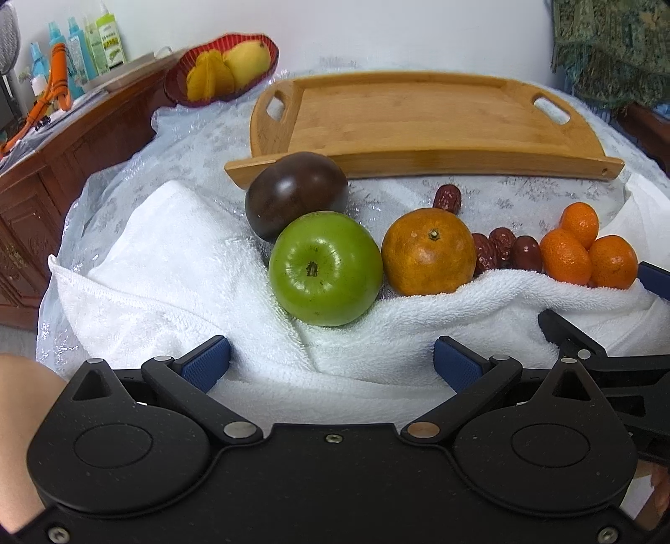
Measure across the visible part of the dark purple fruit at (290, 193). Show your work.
Physical size ≈ 6.3 cm
Opposite edges: (245, 212), (342, 172)
Size in the image = √((342 - 245)² + (212 - 172)²) = 105 px
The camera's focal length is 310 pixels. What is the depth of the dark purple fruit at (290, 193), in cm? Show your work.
Depth = focal length × physical size / size in the image = 310 × 6.3 / 105 = 18.6 cm
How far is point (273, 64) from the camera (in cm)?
46.0
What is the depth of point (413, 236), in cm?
15.5
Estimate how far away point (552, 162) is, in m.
0.216
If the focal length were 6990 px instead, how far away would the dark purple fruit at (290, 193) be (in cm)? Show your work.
Depth = focal length × physical size / size in the image = 6990 × 6.3 / 105 = 419.4 cm
